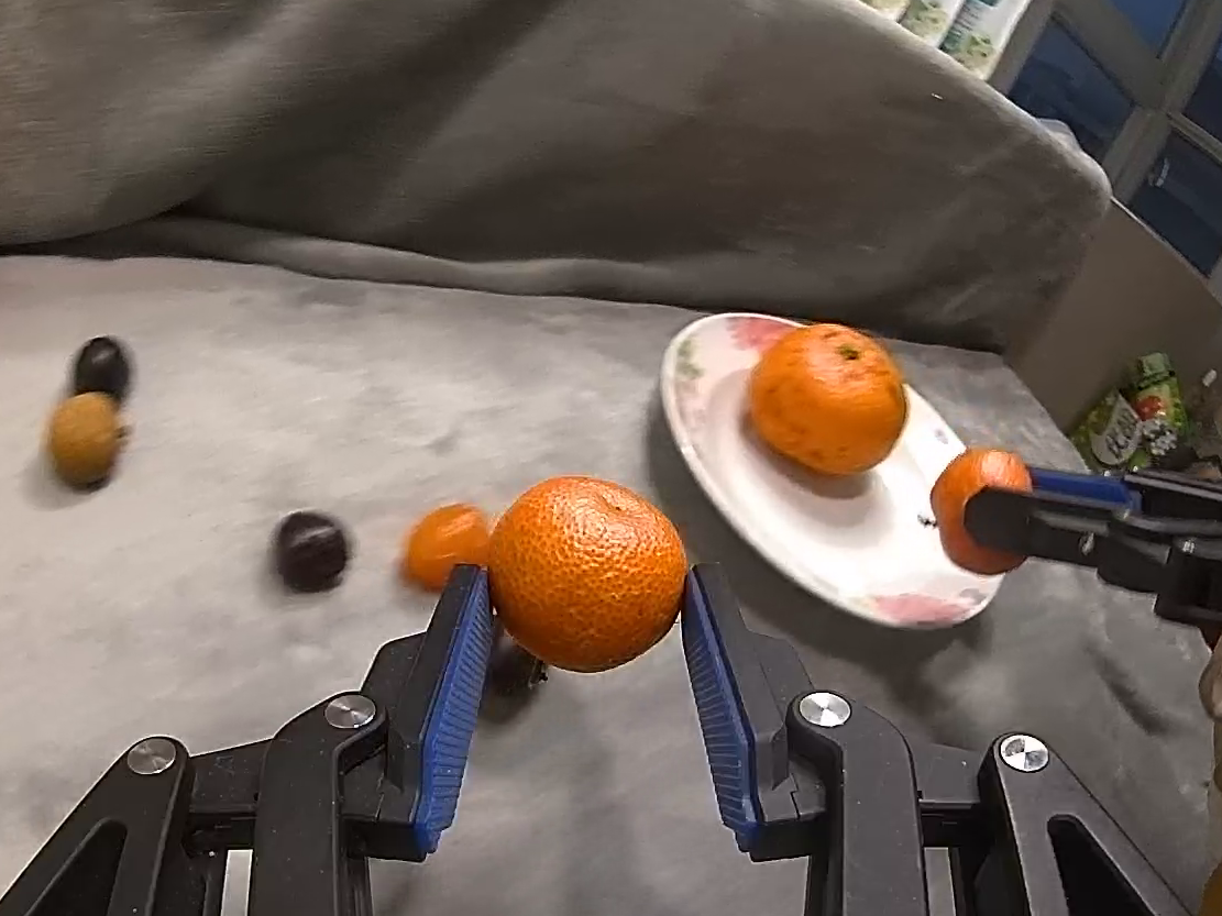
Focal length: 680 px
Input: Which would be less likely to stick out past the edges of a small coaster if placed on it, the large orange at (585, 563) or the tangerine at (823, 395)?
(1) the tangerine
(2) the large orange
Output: (2) the large orange
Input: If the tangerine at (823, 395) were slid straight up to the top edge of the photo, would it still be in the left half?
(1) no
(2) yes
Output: (1) no
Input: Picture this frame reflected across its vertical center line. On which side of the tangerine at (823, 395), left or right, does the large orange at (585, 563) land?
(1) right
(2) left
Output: (1) right
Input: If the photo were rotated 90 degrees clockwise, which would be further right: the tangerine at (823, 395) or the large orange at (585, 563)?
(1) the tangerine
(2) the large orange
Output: (1) the tangerine
